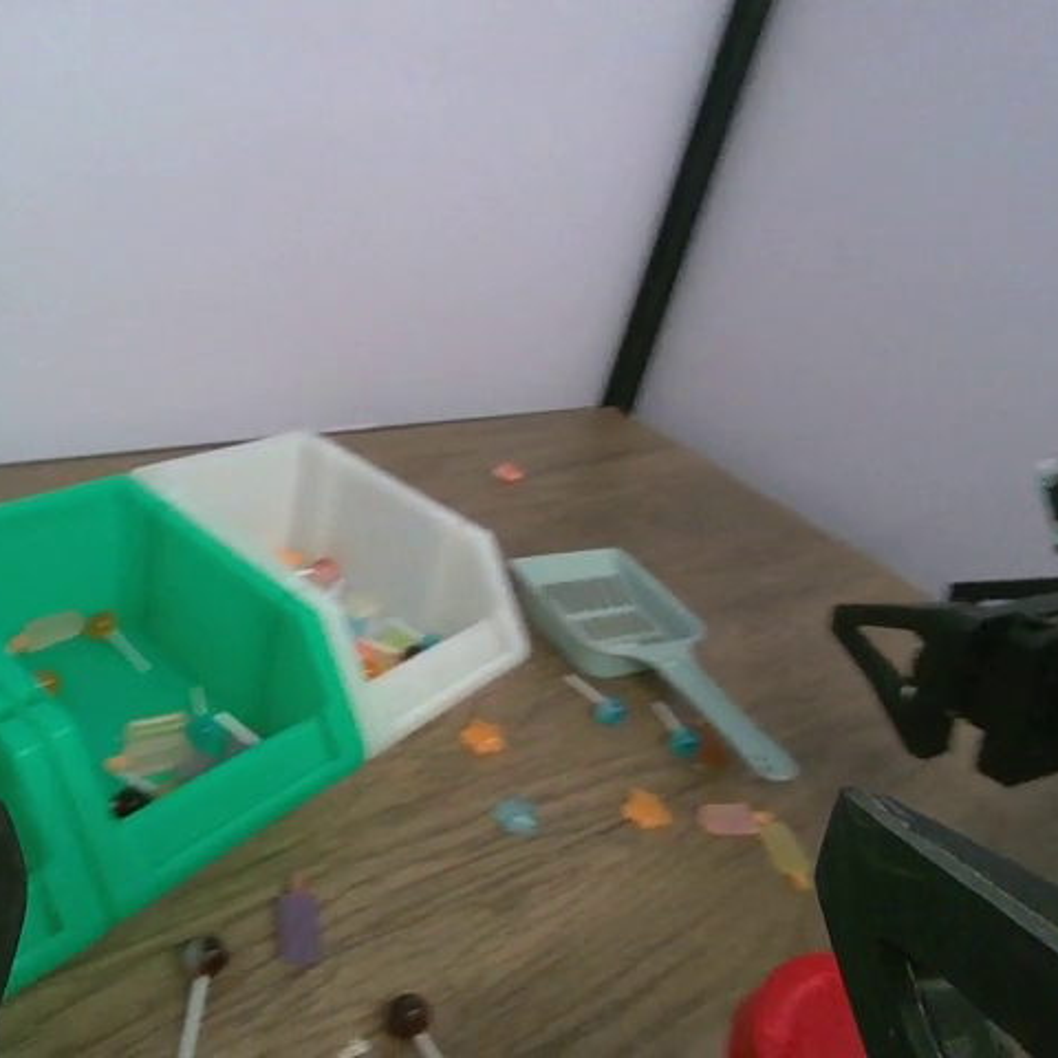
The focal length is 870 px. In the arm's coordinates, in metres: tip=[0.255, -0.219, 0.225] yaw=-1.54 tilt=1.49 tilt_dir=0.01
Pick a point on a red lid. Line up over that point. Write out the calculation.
Red lid: pixel (796, 1015)
Spot straight below the gripper: below the image
Offset right in the image ≈ 0.100 m
Offset up in the image ≈ 0.044 m
Image right, in the arm's axes = (cos(yaw), sin(yaw)) = (cos(-1.54), sin(-1.54)) = (0.031, -1.000)
Image up, in the arm's axes = (-sin(yaw), cos(yaw)) = (1.000, 0.031)
Move = offset right × image right + offset up × image up = 0.100 × (0.031, -1.000) + 0.044 × (1.000, 0.031) = (0.047, -0.099) m
Target = tip + move = (0.255, -0.219) + (0.047, -0.099) = (0.302, -0.318) m
Distance to move = √(0.047² + (-0.099)²) = 0.110 m
Lined up before the move (within 0.02 m)? 0.110 ≥ 0.02, so no
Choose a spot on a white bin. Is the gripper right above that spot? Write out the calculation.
White bin: pixel (292, 490)
Spot straight below the gripper: below the image
Offset right in the image ≈ -0.042 m
Offset up in the image ≈ 0.395 m
Image right, in the arm's axes = (cos(yaw), sin(yaw)) = (cos(-1.54), sin(-1.54)) = (0.031, -1.000)
Image up, in the arm's axes = (-sin(yaw), cos(yaw)) = (1.000, 0.031)
Move = offset right × image right + offset up × image up = -0.042 × (0.031, -1.000) + 0.395 × (1.000, 0.031) = (0.394, 0.054) m
Target = tip + move = (0.255, -0.219) + (0.394, 0.054) = (0.649, -0.165) m
Distance to move = √(0.394² + 0.054²) = 0.398 m
Lined up (within 0.02 m)? 0.398 ≥ 0.02, so no
